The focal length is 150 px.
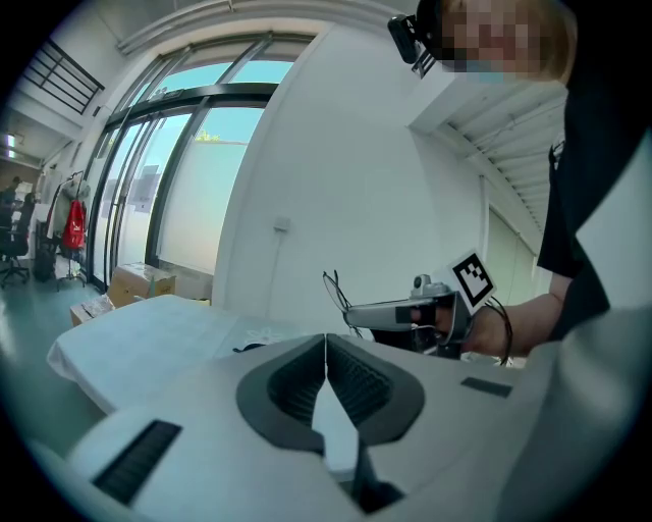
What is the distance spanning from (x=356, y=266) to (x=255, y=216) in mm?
727

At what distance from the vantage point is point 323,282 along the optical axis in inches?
38.69

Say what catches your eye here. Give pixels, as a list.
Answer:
- glasses (333, 288)

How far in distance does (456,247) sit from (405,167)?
32.51 inches

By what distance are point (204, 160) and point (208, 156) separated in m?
0.055

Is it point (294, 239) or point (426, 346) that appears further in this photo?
point (294, 239)

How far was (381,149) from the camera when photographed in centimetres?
98.8

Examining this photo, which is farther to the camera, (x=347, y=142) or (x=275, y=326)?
(x=347, y=142)

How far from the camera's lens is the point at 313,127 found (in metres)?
0.912

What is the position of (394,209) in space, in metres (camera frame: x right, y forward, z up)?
(0.498, 1.024, 0.370)

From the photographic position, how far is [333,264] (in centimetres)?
98.5

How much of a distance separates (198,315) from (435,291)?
0.798 m

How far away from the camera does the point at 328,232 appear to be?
0.970 metres

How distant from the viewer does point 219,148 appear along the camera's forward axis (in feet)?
3.587

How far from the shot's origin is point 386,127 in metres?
0.986

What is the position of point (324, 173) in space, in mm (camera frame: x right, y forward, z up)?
(-8, 944, 580)

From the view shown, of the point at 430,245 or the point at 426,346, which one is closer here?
the point at 426,346

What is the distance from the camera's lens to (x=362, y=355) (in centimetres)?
7.4
